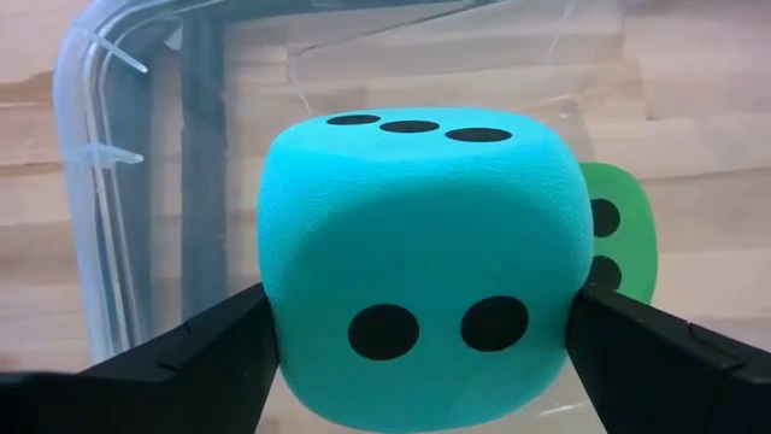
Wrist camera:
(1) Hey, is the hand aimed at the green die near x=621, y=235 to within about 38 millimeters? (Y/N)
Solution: N
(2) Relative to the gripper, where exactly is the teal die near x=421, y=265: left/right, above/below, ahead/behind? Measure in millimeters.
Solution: 3 to the left, 19 up, 24 back
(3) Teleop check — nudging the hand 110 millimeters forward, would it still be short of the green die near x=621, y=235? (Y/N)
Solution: N
